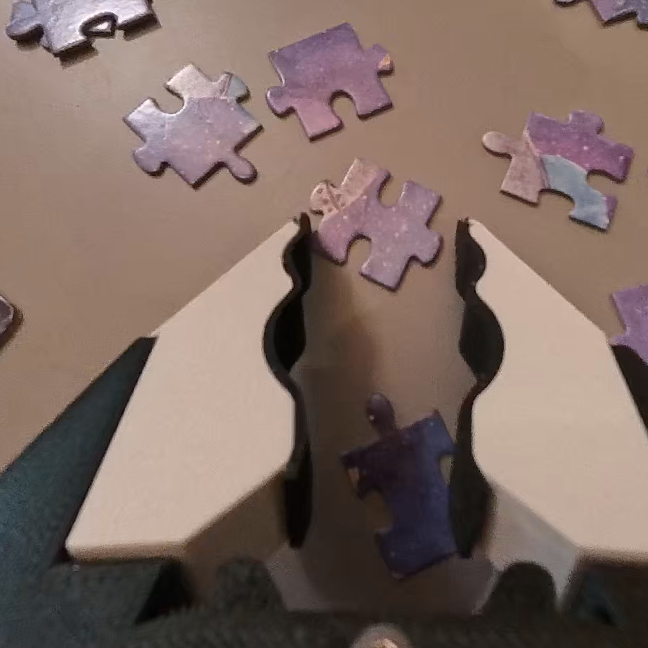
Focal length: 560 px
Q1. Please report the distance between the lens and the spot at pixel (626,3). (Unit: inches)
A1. 6.0

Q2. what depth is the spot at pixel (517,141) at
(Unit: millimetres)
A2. 152

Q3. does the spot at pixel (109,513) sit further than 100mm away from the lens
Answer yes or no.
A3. no

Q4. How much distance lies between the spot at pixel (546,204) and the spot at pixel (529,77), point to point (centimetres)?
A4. 4.1

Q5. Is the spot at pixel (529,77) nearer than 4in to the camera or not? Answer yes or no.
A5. no

